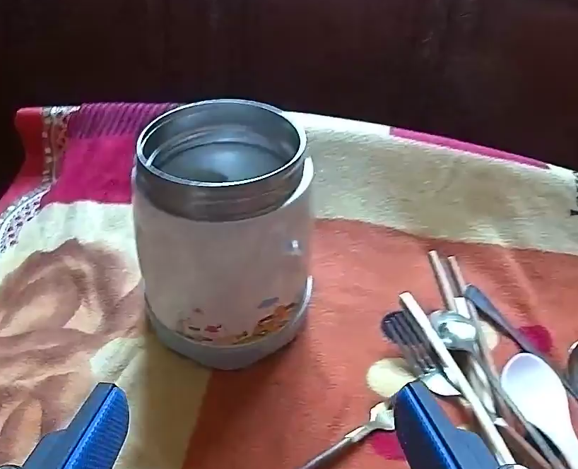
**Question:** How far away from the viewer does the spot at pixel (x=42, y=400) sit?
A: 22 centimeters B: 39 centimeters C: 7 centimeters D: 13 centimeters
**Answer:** A: 22 centimeters

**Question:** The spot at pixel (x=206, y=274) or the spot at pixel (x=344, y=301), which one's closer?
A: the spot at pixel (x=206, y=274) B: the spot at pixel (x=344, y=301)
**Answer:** A: the spot at pixel (x=206, y=274)

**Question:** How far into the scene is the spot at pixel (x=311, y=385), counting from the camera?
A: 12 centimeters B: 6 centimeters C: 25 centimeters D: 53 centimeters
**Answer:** C: 25 centimeters

